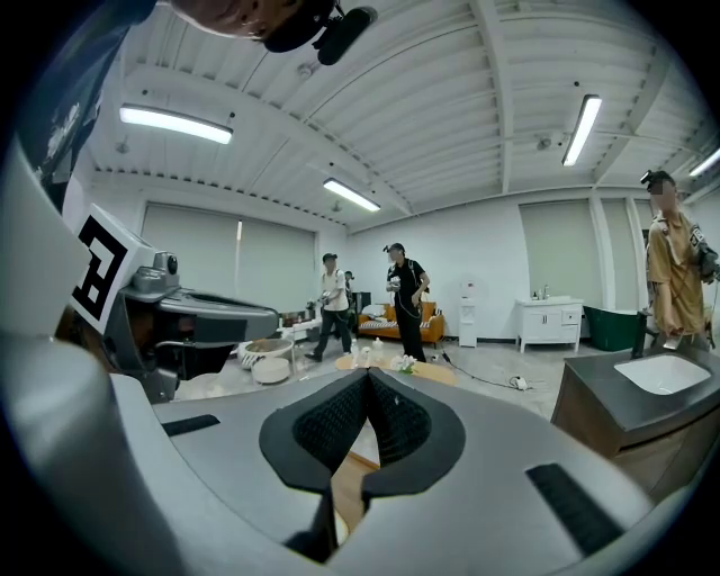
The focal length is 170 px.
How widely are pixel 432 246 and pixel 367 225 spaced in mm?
1716

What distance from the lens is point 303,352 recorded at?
9.215 feet

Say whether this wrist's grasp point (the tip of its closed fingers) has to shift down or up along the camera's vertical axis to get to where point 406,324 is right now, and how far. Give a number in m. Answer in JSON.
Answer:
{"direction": "down", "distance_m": 0.381}

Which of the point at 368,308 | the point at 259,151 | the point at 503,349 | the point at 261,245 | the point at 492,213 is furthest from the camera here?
the point at 368,308

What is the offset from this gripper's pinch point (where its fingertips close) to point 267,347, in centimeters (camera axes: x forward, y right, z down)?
(177.5, -125.7, 68.9)

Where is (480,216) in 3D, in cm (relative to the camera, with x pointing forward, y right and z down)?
(271.4, 210.3, -133.5)

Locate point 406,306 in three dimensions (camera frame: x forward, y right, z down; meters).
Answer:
(1.942, 0.445, 0.219)

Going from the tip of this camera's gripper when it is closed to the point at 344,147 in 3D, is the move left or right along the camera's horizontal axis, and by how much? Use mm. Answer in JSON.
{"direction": "left", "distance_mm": 291}

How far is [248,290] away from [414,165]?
3566mm

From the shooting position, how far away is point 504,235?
2.489 m

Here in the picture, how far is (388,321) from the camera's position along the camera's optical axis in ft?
11.916

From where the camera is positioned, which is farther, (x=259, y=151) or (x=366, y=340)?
(x=366, y=340)

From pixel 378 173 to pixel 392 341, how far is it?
2990 millimetres

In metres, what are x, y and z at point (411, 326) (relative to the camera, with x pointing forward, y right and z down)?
(1.940, 0.502, 0.459)

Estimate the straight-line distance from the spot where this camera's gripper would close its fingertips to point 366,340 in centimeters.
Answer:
358.0

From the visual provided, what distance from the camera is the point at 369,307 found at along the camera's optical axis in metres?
3.977

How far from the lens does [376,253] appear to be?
4.112 metres

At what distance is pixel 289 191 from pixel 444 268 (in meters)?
3.260

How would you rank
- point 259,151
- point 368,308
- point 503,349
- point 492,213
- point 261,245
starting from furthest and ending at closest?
1. point 368,308
2. point 261,245
3. point 492,213
4. point 503,349
5. point 259,151

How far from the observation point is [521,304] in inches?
83.46

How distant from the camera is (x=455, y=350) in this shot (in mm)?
2571

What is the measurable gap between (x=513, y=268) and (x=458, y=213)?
4.795 ft

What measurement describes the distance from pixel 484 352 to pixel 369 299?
2.730 metres

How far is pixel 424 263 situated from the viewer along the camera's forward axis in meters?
3.411

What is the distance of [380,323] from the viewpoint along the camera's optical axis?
3478 mm

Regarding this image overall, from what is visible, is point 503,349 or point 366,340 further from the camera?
point 366,340

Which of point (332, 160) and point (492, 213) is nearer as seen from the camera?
point (332, 160)
